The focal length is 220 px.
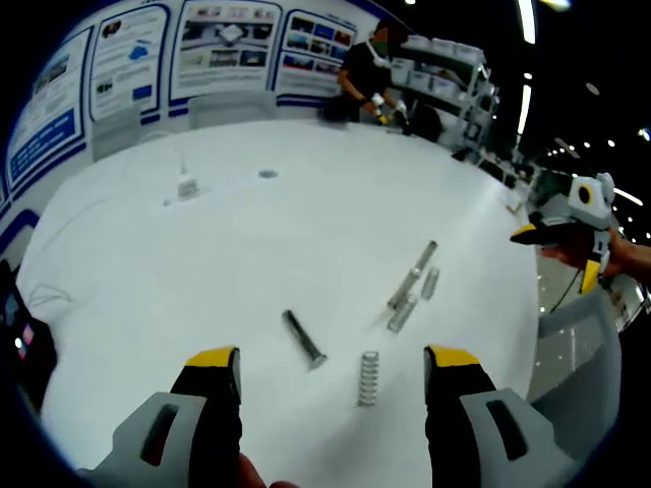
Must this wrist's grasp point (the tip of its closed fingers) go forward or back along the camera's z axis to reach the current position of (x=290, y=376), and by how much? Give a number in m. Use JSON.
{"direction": "forward", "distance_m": 0.042}

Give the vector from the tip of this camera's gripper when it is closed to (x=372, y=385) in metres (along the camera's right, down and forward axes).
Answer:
(0.035, 0.062, 0.045)

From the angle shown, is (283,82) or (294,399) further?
(283,82)

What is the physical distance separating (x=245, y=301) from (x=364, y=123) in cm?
146.7

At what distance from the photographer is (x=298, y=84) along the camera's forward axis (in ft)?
5.875

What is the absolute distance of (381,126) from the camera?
4.478 feet

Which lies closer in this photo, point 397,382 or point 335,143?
point 397,382

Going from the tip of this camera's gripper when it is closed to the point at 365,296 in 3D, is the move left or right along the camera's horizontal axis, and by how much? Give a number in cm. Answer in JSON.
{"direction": "right", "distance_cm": 3.8}

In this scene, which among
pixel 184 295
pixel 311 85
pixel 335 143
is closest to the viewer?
pixel 184 295

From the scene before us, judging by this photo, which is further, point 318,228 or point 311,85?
point 311,85

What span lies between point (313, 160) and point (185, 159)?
1.113ft

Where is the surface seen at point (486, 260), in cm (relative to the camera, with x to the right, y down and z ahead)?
(31.5, 2.3, 34.7)

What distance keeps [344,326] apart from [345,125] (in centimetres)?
98.2

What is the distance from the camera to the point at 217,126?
2.343 feet

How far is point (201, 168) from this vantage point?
0.400 meters

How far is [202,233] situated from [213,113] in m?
0.764

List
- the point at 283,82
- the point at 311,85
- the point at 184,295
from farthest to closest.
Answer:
the point at 311,85
the point at 283,82
the point at 184,295

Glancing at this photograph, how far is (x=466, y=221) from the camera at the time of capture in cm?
45.4

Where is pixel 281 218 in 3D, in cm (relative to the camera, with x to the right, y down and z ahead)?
(-7.1, -4.6, 31.4)

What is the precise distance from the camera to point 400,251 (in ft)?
1.017

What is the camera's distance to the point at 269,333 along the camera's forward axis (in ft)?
0.600

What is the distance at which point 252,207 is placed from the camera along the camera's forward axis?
1.050 feet

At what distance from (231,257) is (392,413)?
237 mm

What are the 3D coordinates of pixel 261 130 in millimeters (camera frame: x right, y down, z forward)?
(-251, -444, 697)

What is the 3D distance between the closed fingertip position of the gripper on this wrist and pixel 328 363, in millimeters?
71

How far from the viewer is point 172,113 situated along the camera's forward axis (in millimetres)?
1187

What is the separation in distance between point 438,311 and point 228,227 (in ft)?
0.984
